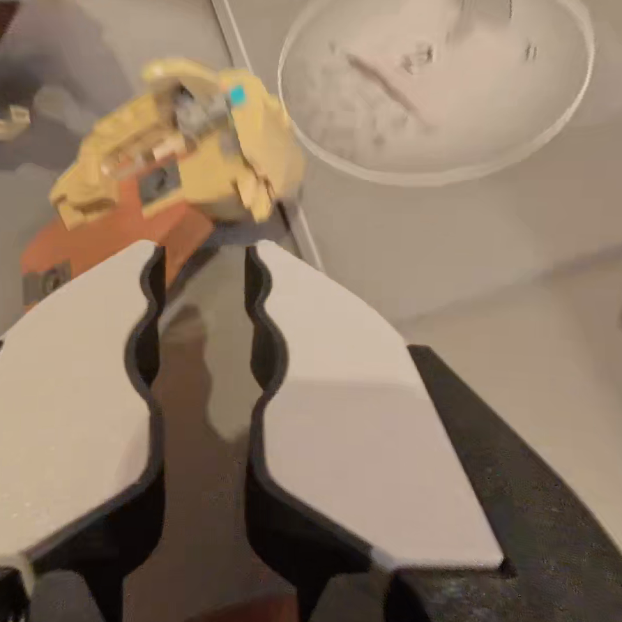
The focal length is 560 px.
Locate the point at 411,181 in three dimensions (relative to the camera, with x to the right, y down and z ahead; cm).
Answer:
(3.2, -4.5, 19.9)

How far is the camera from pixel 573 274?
0.18m

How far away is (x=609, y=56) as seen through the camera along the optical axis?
8.27 inches

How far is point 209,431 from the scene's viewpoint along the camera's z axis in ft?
0.58

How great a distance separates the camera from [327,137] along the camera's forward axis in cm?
20.9

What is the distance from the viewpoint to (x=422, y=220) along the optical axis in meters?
0.19

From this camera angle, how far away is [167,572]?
0.16 m

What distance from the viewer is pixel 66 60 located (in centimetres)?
24.5

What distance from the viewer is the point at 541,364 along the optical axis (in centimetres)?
17.6

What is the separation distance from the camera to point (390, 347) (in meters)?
0.10
